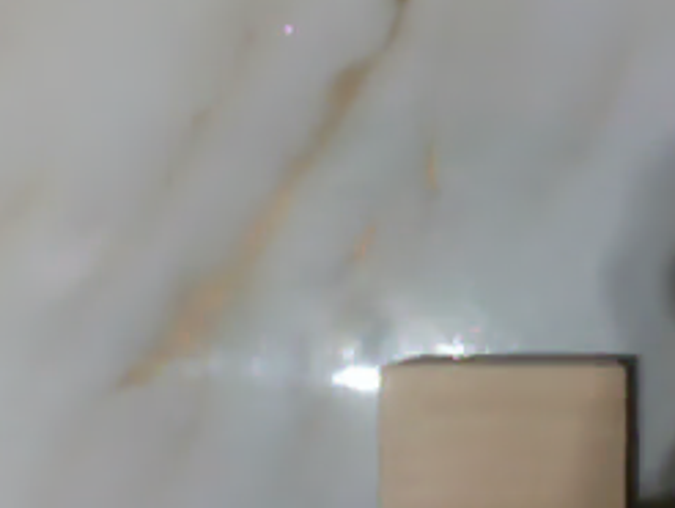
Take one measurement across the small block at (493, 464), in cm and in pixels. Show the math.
True span ≈ 5.0 cm
Endpoints: (380, 464), (626, 464)
Apparent span = 626 - 380 = 246 px
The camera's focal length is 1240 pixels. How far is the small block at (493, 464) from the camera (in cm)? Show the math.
Depth = focal length * true span / apparent span = 1240 * 5.0 / 246 = 25.2 cm
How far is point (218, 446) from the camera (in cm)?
30.0
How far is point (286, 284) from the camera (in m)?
0.298
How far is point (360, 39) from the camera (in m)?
0.296
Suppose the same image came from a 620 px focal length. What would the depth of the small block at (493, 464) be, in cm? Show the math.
Depth = focal length * true span / apparent span = 620 * 5.0 / 246 = 12.6 cm
